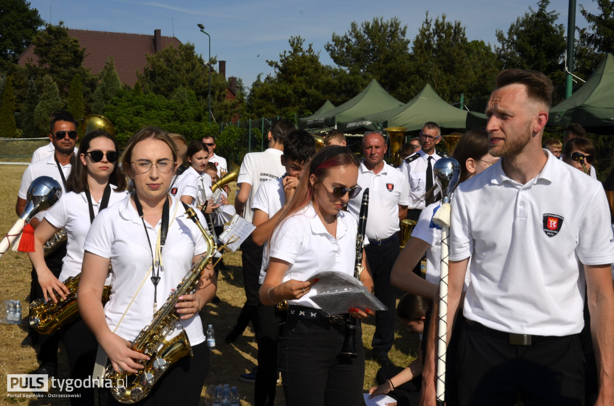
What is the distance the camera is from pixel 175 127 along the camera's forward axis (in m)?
35.6

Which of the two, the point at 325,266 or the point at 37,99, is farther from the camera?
the point at 37,99

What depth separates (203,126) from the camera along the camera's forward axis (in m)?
34.8

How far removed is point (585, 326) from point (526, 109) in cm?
190

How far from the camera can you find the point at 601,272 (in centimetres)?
253

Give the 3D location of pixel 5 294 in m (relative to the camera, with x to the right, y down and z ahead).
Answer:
(-4.45, 1.36, 8.40)

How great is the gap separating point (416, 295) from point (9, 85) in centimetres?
5012

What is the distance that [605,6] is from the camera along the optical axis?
21359 mm

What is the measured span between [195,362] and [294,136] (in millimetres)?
2338

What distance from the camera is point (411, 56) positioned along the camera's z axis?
134 feet

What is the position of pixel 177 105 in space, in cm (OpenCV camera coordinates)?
(-855, -642, 3756)

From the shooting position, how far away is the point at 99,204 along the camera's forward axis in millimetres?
4004

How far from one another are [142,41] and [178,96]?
3378cm

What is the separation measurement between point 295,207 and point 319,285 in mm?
600

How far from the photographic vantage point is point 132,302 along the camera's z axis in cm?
287

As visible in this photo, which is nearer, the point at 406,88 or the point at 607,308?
the point at 607,308

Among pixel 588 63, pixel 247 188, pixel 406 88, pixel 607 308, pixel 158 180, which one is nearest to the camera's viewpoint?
pixel 607 308

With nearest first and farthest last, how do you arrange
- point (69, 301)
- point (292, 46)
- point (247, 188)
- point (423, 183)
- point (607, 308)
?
point (607, 308), point (69, 301), point (247, 188), point (423, 183), point (292, 46)

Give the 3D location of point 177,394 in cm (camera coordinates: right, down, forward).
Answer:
(-66, 98, 290)

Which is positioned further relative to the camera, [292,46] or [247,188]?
[292,46]

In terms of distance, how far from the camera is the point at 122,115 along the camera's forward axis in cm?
3609

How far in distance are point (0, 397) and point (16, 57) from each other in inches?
2861

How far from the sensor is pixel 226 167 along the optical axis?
10.2 m
